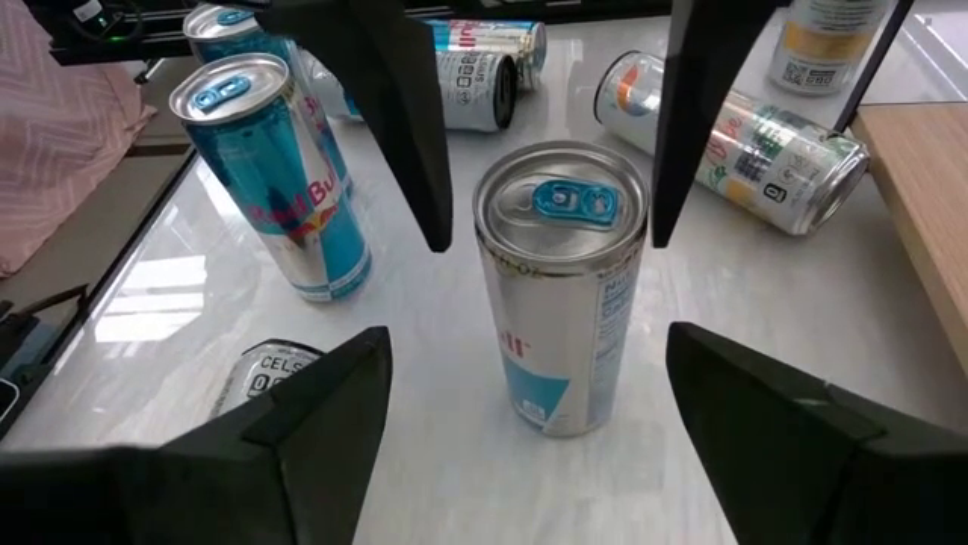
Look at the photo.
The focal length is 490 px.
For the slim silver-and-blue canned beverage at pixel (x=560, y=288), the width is 5 cm.
